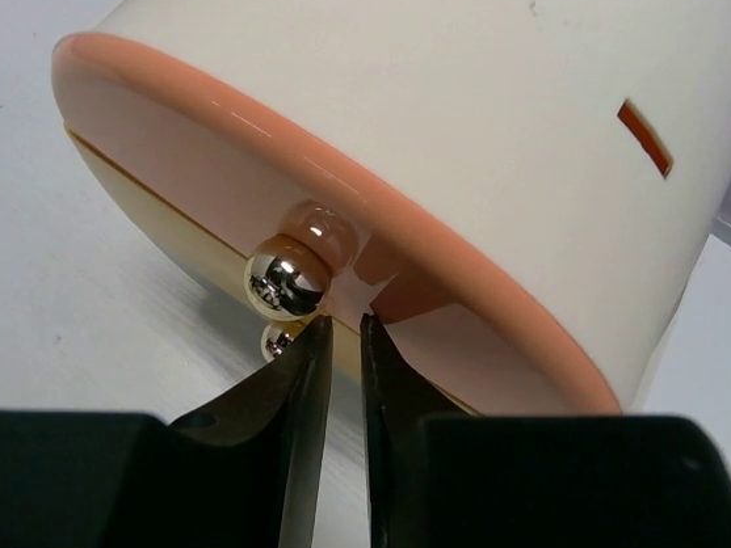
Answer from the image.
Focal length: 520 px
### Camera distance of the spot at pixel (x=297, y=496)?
3.4 inches

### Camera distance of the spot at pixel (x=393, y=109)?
4.2 inches

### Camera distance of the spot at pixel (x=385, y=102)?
4.2 inches

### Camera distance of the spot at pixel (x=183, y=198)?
6.2 inches

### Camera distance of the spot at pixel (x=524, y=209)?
4.3 inches

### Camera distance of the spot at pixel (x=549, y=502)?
1.2 inches

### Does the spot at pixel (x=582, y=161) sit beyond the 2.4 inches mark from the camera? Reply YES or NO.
YES

